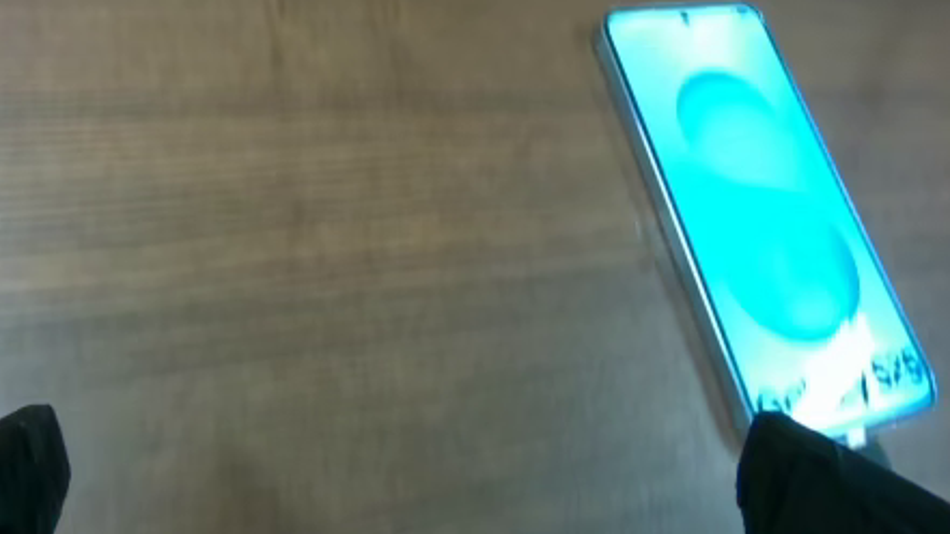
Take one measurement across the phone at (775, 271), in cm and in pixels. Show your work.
Physical size ≈ 15.1 cm
Edges: (651, 7), (857, 444)
Size in pixels = √((857 - 651)² + (444 - 7)²) = 483 px
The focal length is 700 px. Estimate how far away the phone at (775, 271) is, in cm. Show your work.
Distance from the camera = focal length · physical size / size in pixels = 700 · 15.1 / 483 = 21.9 cm
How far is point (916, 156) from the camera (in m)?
0.27
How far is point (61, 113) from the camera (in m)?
0.18
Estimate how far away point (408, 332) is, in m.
0.18
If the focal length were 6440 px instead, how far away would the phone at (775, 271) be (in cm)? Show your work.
Distance from the camera = focal length · physical size / size in pixels = 6440 · 15.1 / 483 = 201.3 cm
